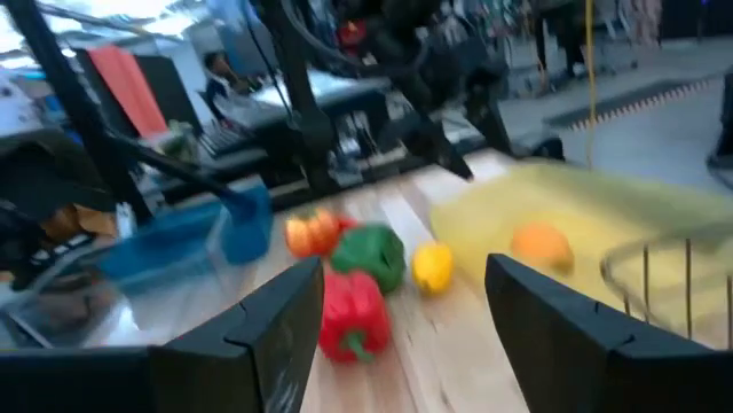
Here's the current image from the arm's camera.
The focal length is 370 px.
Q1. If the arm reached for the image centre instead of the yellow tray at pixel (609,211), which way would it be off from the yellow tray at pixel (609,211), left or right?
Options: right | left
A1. left

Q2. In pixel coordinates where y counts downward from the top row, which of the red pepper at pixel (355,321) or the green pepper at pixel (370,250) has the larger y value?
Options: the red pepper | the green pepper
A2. the red pepper

